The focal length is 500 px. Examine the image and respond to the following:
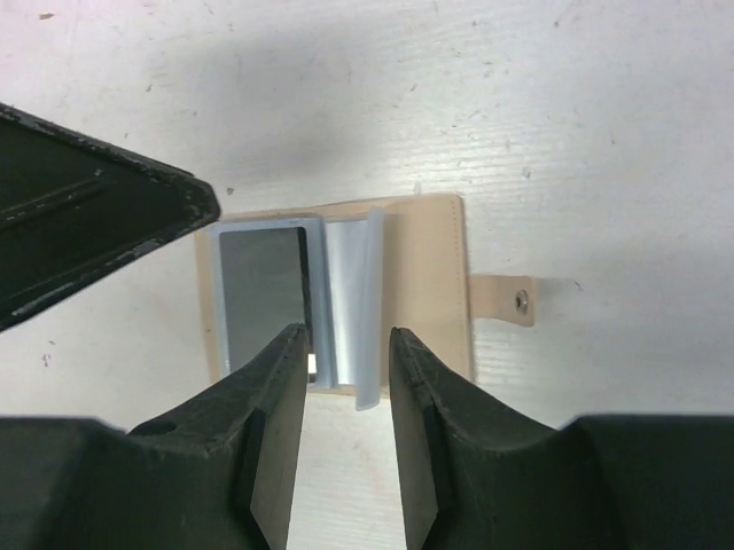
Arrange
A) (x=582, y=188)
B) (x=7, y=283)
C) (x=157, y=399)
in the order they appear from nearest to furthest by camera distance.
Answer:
1. (x=7, y=283)
2. (x=582, y=188)
3. (x=157, y=399)

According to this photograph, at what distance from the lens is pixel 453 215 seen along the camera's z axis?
0.251m

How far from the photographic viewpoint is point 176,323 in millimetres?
315

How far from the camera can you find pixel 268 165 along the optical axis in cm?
28.2

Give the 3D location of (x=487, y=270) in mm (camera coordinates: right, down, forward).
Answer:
(60, -2, 248)

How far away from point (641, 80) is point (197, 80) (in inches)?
9.24

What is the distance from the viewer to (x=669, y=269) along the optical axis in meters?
0.223

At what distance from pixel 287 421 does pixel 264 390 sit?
12 millimetres

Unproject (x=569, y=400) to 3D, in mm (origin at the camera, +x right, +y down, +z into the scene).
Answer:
(98, 61, 242)

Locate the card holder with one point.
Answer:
[430, 285]

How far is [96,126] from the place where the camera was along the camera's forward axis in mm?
319

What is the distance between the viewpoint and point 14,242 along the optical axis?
0.132 meters

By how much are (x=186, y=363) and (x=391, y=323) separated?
140mm

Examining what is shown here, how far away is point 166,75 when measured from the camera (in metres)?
0.298

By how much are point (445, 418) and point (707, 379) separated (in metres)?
0.201

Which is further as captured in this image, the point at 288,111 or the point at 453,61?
the point at 288,111

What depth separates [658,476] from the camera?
3.2 centimetres

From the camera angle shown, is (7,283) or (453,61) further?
(453,61)
